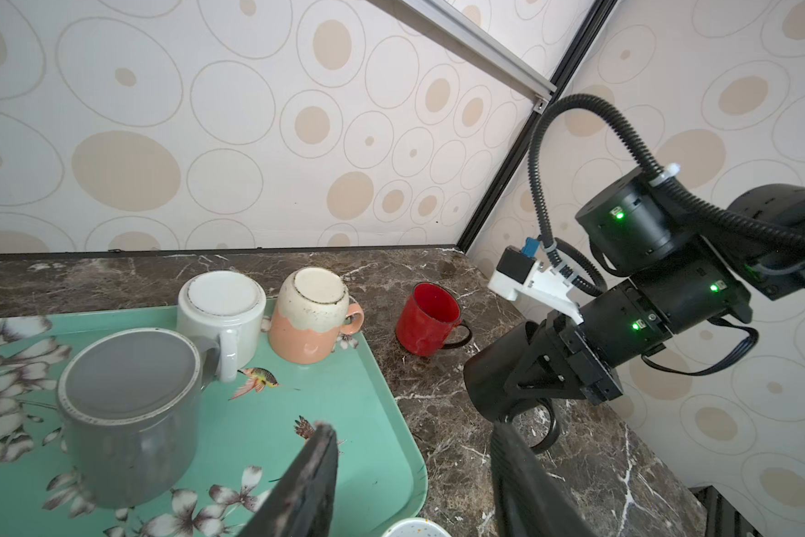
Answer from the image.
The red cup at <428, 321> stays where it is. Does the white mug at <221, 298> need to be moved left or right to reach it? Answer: right
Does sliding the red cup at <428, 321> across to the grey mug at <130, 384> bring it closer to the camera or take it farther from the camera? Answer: closer
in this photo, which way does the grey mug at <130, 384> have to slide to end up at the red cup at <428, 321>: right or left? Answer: right
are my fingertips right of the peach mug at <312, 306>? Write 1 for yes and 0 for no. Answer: 1
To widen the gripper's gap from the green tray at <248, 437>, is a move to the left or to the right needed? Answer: right
